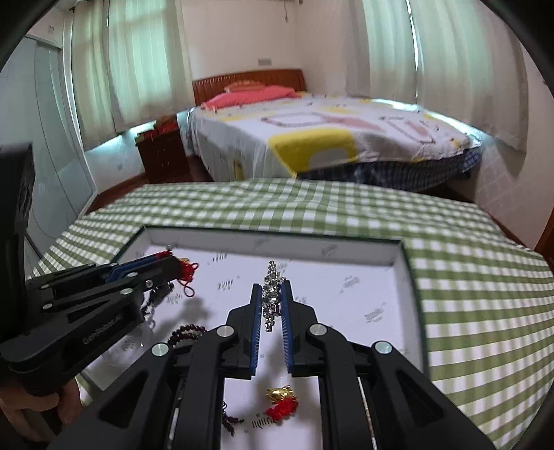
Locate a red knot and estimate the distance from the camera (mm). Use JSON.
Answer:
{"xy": [281, 402], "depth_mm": 113}

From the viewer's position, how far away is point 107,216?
0.396 meters

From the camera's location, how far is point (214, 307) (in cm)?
19.5

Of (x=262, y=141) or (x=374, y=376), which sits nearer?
(x=374, y=376)

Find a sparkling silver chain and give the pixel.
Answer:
(272,294)

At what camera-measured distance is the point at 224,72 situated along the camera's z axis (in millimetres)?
1824

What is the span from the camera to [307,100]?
135.7 centimetres

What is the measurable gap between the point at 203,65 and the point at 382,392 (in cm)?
266.4

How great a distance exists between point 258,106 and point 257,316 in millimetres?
1500

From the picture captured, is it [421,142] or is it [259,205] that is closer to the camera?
[259,205]

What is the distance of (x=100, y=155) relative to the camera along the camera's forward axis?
1689 millimetres

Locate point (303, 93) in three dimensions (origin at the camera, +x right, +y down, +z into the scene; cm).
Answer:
(37.5, -163.4, 198.1)

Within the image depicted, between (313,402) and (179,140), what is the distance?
2156 millimetres

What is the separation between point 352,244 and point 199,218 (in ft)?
0.764

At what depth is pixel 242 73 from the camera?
1865 mm

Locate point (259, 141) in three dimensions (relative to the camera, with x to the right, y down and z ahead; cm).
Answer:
(-2.2, -20.7, 42.5)

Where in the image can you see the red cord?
[186, 273]

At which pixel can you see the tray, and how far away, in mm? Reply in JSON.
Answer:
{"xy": [277, 244], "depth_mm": 227}

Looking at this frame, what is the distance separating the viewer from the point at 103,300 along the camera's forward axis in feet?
0.252

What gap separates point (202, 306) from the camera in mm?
196
